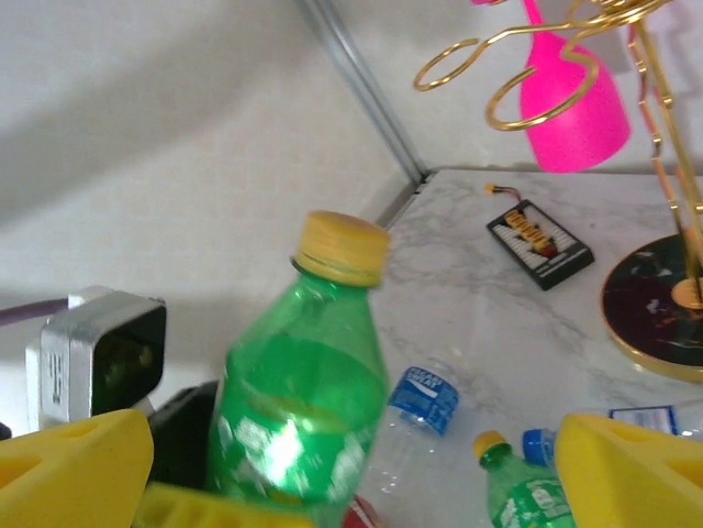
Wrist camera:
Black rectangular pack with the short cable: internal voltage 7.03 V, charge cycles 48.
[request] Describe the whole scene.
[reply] Several plastic bottles, some green and some clear with blue labels, are seen around a white marble-patterned surface next to a pale wall. A black rectangular pack with a short cable lies further back, near a gold stand with a dark round base and a pink item hanging beside it. Yellow gripper parts and a small boxy metal device show in the foreground.
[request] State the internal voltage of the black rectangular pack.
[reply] The internal voltage of the black rectangular pack is 7.03 V.
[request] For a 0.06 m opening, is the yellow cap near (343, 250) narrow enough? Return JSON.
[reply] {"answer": true}
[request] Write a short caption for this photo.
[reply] A robot gripper's camera looks over a marble-patterned surface scattered with plastic bottles beside a gold metal stand.
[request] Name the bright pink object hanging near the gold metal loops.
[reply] It is a smooth pink item with a rounded, bulb-like body and a narrow neck.
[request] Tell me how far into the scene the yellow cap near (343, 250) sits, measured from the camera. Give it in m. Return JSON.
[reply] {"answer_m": 0.139}
